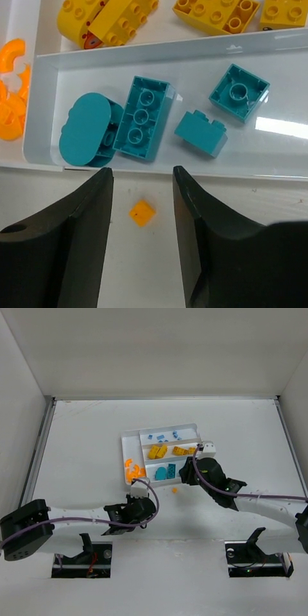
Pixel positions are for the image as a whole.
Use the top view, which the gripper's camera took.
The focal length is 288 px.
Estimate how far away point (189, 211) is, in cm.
8.7
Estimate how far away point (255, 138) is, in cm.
22.2
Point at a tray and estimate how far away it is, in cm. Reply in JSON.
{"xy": [202, 45], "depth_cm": 22.4}
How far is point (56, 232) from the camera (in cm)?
6.8
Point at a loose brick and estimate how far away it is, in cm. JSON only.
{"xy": [141, 213], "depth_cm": 23.8}
